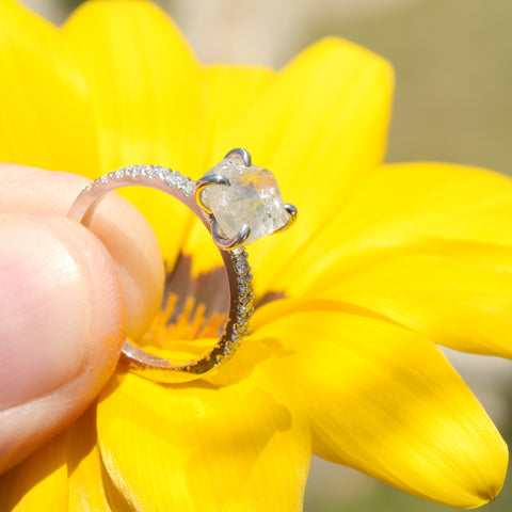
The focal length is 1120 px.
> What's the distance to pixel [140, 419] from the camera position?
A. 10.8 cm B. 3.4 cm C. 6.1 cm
A
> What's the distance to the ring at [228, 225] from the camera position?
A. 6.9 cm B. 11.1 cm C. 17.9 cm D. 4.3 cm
B
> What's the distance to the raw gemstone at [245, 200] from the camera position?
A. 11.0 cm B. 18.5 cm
A
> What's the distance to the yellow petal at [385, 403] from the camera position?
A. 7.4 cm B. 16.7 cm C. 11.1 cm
C
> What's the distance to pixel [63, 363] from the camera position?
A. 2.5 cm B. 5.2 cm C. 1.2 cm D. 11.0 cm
D
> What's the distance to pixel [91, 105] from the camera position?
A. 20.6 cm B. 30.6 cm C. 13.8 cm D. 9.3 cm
C
